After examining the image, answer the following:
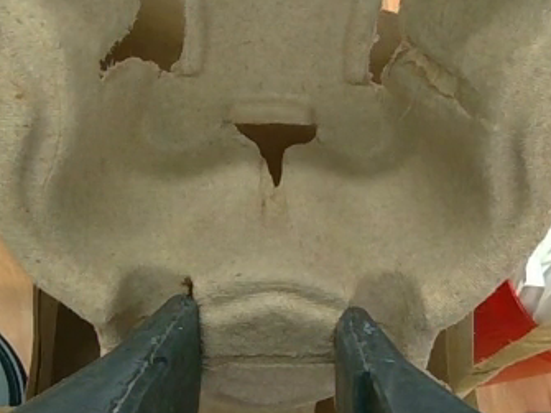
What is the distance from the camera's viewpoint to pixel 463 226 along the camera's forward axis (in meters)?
0.132

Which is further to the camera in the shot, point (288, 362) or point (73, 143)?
point (288, 362)

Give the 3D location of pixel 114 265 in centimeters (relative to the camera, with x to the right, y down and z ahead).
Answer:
(-3.0, 1.1, 13.4)

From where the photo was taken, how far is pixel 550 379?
0.507 metres

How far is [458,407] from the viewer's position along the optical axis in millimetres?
88

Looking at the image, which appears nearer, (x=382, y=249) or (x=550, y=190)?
(x=550, y=190)

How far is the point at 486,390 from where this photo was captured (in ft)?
1.605

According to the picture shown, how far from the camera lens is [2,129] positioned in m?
0.112

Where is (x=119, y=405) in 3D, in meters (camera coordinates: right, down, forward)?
(-0.020, 0.026, 0.090)

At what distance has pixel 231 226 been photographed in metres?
0.144

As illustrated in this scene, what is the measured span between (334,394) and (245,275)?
33 millimetres

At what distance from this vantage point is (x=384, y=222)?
14.4 centimetres

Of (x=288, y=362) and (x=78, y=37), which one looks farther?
(x=288, y=362)

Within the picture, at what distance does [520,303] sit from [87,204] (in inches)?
10.44

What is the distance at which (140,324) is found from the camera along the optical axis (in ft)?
0.408

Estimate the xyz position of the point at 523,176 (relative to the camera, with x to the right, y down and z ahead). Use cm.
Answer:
(4.2, -0.5, 11.9)

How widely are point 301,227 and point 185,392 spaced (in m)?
0.040

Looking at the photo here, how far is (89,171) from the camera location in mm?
129

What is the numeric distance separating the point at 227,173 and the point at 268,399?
0.049m

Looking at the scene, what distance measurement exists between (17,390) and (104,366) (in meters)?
0.216

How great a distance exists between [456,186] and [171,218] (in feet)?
0.184
